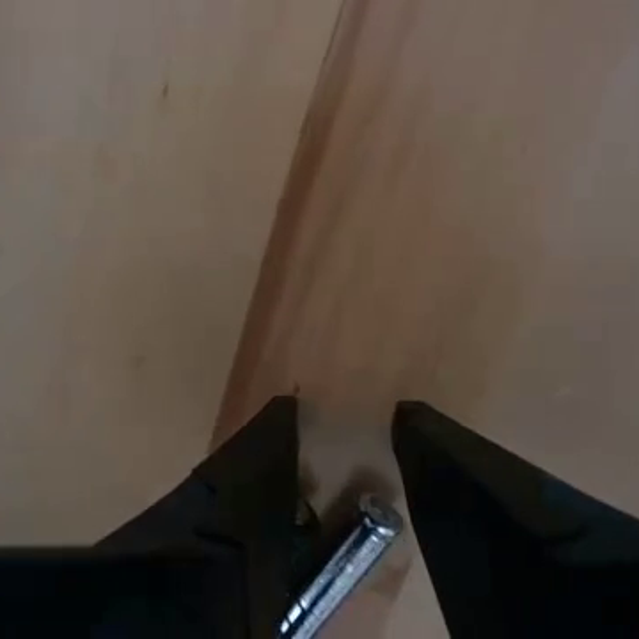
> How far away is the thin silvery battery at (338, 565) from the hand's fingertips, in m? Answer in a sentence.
The distance separating the thin silvery battery at (338, 565) from the fingertips is 0.027 m.
